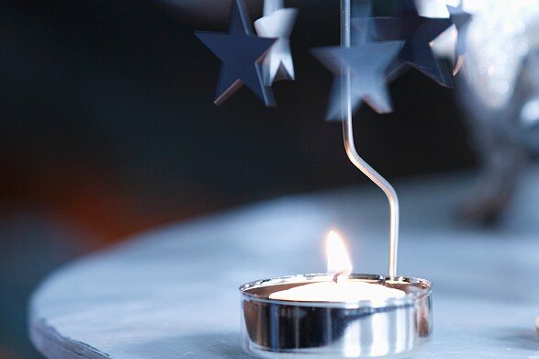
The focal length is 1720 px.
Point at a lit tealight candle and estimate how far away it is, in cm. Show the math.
Pixel: (339, 282)
Opposite edges: (270, 295), (404, 292)
Span in the image = √((404 - 270)² + (295 - 292)²) = 134 px
Physical span ≈ 3.8 cm
Distance = focal length · physical span / span in the image = 1720 · 3.8 / 134 = 48.8 cm
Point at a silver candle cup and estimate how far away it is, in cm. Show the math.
Pixel: (334, 324)
Opposite edges: (241, 324), (430, 322)
Span in the image = √((430 - 241)² + (324 - 322)²) = 189 px
Physical span ≈ 5.1 cm
Distance = focal length · physical span / span in the image = 1720 · 5.1 / 189 = 46.4 cm
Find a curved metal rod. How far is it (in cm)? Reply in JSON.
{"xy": [346, 91], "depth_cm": 48.6}
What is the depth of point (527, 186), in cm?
74.6
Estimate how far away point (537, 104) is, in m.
0.721
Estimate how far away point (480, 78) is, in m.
0.721
